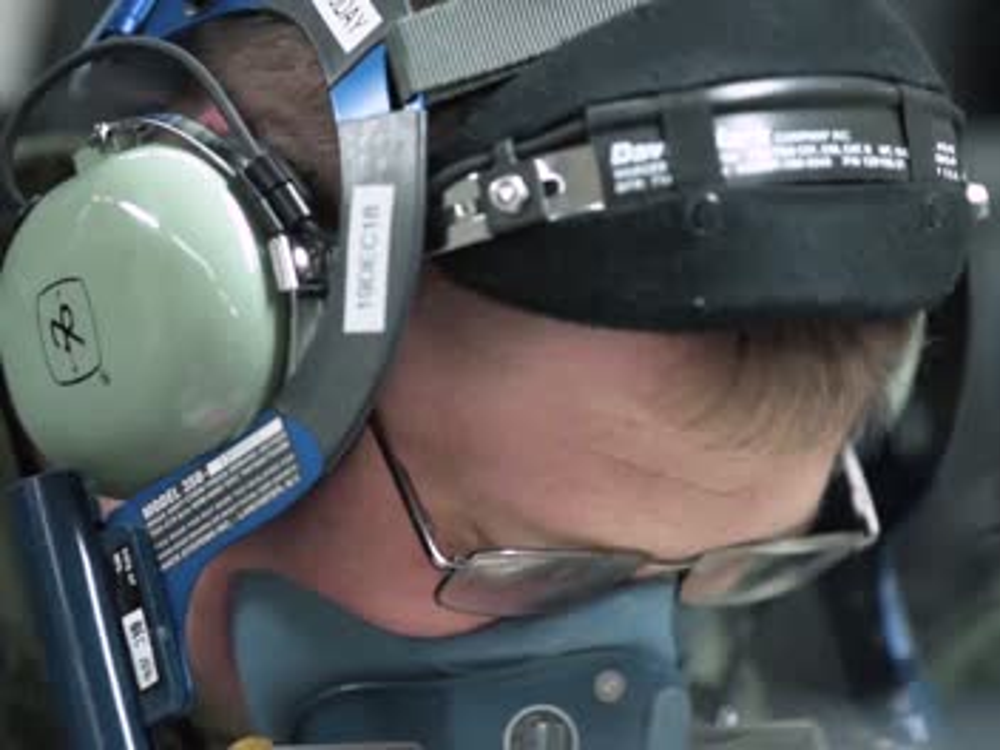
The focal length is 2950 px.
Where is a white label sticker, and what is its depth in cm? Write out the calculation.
Location: (367, 259)
Opposite edges: (362, 333), (373, 186)
Apparent size = sqrt((373 - 362)**2 + (333 - 186)**2) = 147 px
Actual size ~ 3.9 cm
Depth = focal length * actual size / apparent size = 2950 * 3.9 / 147 = 78.3 cm
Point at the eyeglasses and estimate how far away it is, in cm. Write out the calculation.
Location: (620, 566)
Opposite edges: (433, 561), (876, 538)
Apparent size = sqrt((876 - 433)**2 + (561 - 538)**2) = 444 px
Actual size ~ 12.9 cm
Depth = focal length * actual size / apparent size = 2950 * 12.9 / 444 = 85.7 cm
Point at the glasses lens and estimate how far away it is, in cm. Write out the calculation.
Location: (532, 580)
Opposite edges: (436, 595), (640, 566)
Apparent size = sqrt((640 - 436)**2 + (595 - 566)**2) = 206 px
Actual size ~ 5.9 cm
Depth = focal length * actual size / apparent size = 2950 * 5.9 / 206 = 84.5 cm
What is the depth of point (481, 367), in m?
0.812
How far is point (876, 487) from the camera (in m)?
0.971
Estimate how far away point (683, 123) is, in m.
0.760
